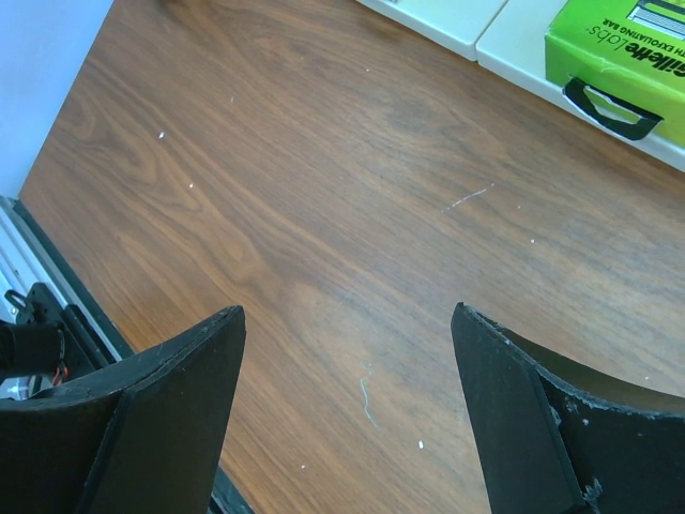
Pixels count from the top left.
The lateral move that lines the hand up with the lime-green box at pixel [614, 53] is 0.14 m right.
Projected onto the approach axis, the distance from the fingertips to the lime-green box at pixel [614, 53] comes to 0.15 m.
